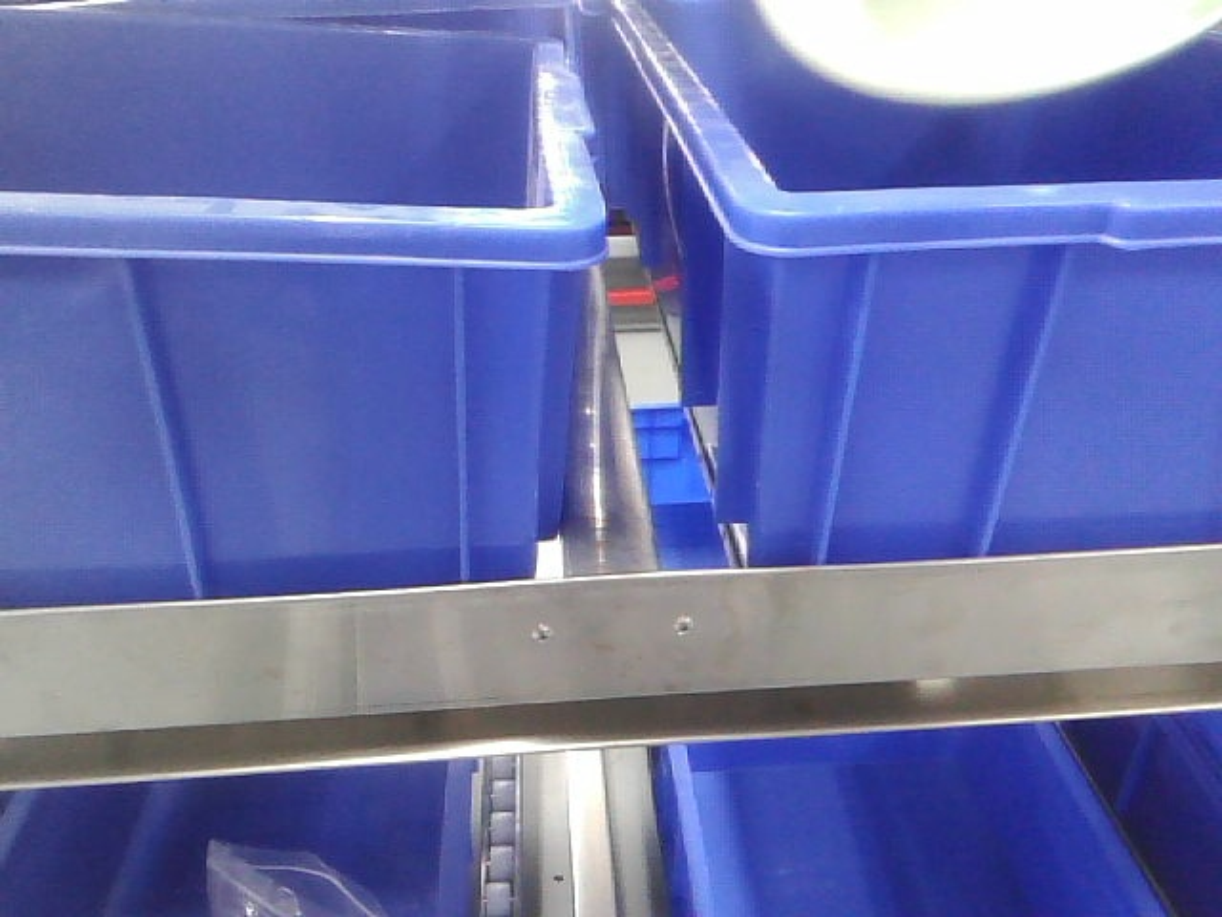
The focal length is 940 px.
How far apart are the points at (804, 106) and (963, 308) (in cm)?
45.6
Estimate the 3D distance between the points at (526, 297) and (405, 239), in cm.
4.7
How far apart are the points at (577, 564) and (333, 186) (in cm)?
35.8
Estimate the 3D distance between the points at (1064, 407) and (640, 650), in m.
0.19
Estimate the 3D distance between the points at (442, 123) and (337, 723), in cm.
37.2
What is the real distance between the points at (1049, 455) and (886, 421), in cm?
7.2
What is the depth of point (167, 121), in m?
0.58
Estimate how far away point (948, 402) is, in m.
0.35
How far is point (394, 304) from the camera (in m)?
0.31
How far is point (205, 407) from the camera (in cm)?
32.8
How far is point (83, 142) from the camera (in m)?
0.58
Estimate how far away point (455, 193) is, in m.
0.62
